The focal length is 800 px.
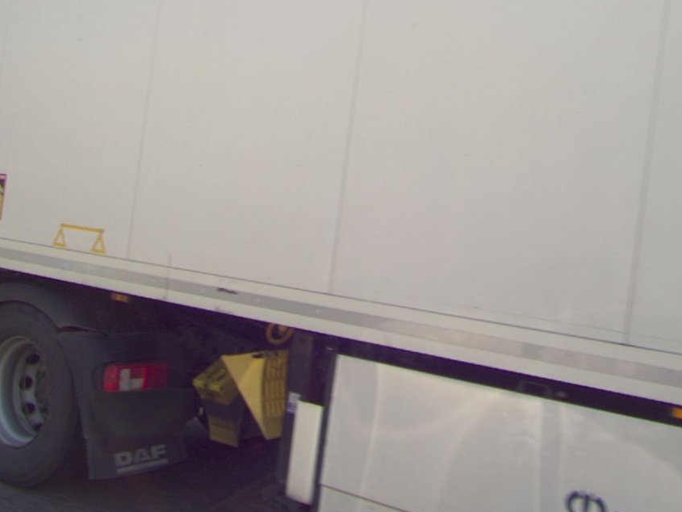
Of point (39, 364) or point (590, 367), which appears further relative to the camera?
point (39, 364)

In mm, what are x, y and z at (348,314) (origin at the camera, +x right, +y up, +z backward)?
(35, -225, -3182)

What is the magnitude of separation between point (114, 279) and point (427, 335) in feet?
5.67

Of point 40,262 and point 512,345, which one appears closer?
point 512,345

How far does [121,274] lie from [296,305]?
1.07 metres

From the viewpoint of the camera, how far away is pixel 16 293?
539 cm

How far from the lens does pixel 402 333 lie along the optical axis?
9.98 ft

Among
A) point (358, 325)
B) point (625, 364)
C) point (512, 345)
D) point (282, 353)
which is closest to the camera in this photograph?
point (625, 364)

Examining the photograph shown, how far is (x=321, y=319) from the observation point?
10.7 feet

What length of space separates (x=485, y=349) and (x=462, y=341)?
0.10 m

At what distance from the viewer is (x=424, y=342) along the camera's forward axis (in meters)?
3.02

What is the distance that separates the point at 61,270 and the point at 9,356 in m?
0.69

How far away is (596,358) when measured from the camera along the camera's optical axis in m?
2.63

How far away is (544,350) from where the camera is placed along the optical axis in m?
2.74

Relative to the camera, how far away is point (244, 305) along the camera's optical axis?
349 centimetres

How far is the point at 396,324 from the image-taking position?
3064mm

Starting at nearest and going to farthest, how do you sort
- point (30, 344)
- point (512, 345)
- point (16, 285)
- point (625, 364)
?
point (625, 364)
point (512, 345)
point (30, 344)
point (16, 285)

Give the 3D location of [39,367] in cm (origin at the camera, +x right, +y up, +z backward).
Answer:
(-173, -62, -468)

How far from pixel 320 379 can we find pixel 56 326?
177 centimetres

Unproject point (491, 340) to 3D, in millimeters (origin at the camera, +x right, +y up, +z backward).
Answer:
(548, -294, -2856)

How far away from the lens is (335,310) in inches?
127

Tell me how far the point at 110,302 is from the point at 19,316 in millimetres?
534
